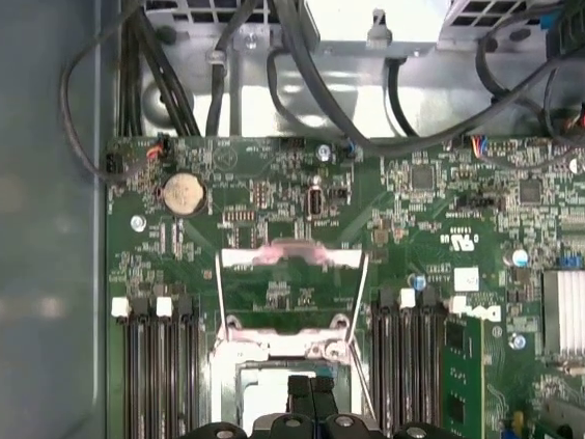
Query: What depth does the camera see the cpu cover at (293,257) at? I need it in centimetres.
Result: 21 centimetres
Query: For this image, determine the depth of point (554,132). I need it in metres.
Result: 0.21 metres
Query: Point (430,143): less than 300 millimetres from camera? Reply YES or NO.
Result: YES
